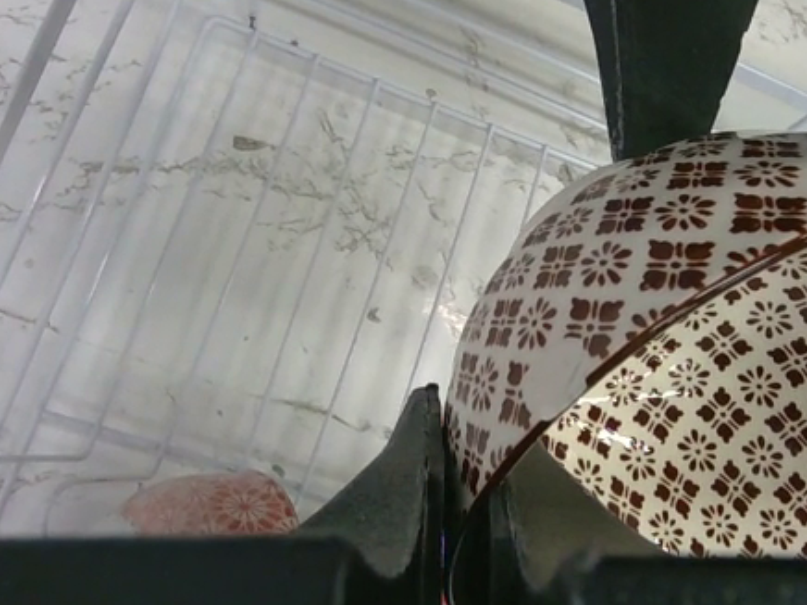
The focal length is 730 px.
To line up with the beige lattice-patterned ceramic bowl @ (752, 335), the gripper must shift right.
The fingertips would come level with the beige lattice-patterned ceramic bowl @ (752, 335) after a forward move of 22 millimetres.
